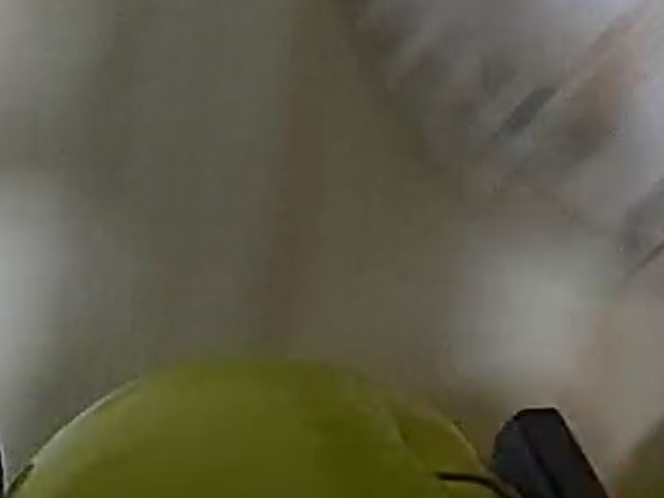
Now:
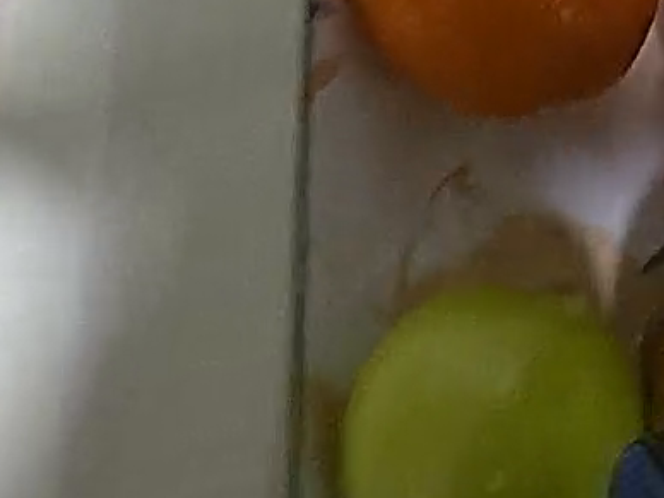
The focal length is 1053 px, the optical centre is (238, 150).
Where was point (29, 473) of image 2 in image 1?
out of view
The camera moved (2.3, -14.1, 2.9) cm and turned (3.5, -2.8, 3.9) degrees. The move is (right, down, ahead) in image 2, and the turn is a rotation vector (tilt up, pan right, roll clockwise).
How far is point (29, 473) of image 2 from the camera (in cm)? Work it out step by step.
Match in image 1: out of view, so can't triangulate
Depth by eye ≈ 20.6 cm
